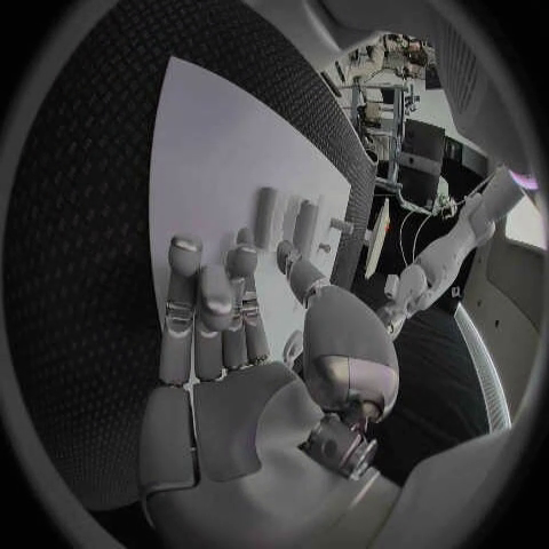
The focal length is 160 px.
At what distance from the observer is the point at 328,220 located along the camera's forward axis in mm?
273

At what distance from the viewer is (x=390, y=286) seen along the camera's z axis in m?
0.350

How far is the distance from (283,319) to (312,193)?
0.566 feet

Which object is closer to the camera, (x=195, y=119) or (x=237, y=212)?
(x=195, y=119)

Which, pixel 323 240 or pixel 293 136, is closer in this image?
pixel 293 136

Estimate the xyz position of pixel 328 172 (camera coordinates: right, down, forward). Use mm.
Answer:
(98, -137, 226)

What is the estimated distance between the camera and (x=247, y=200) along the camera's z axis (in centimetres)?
14.0

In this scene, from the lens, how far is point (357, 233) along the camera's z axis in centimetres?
49.5

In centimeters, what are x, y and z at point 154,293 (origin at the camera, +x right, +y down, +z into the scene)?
(-9.6, 1.3, 10.6)

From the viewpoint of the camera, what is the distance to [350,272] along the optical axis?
1.896 ft

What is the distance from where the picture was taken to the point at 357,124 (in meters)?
0.809

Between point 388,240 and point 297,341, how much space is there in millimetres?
2615

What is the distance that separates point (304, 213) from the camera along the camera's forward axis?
0.564 feet

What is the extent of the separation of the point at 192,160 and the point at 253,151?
5.8 cm

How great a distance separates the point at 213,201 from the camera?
0.117 metres

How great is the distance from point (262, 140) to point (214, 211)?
0.073 meters

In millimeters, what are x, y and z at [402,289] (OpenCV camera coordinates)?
(368, 36, 336)

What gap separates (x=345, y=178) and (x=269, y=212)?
25.6cm

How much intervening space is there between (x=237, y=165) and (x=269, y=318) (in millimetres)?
174

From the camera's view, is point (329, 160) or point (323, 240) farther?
point (323, 240)

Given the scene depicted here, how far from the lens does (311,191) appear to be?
0.208m

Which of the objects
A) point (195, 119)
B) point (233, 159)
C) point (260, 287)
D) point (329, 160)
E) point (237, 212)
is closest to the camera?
point (195, 119)

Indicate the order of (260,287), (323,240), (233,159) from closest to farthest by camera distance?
(233,159)
(260,287)
(323,240)
